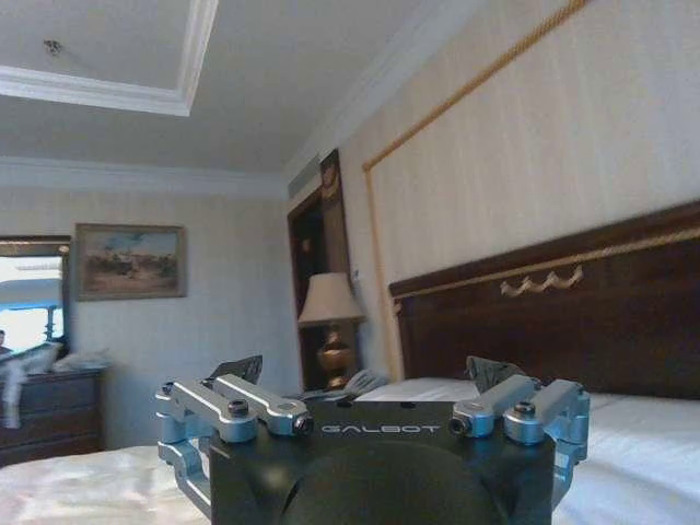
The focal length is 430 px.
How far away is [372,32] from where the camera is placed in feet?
7.513

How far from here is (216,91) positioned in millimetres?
2665

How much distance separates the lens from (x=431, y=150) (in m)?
2.178

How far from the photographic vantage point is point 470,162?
6.321 feet

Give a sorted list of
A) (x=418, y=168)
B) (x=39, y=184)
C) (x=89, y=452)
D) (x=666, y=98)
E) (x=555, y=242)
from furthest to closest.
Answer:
1. (x=39, y=184)
2. (x=89, y=452)
3. (x=418, y=168)
4. (x=555, y=242)
5. (x=666, y=98)

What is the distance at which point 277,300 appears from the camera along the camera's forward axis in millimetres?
3984

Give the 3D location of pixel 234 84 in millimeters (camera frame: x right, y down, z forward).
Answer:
(-678, -1118, 2622)

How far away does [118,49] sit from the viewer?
2358mm

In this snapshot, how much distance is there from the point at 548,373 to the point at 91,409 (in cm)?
275.0

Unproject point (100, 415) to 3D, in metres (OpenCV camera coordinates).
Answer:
(-1.609, 0.983, 2.788)

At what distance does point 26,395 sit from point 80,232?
50.94 inches

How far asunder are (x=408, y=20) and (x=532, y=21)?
79.6cm

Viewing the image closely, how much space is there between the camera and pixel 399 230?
2448 mm

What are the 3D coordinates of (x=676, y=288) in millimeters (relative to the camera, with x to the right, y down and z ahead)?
(912, 61, 1162)

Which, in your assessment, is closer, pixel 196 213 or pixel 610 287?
pixel 610 287

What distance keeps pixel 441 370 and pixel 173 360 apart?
7.752 feet

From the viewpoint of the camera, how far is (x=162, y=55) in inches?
96.44

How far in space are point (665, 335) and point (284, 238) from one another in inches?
130.69

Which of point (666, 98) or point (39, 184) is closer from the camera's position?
point (666, 98)

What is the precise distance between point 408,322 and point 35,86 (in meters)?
2.566

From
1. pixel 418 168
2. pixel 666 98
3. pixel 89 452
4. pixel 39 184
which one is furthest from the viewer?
pixel 39 184

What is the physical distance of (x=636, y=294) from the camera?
4.120ft
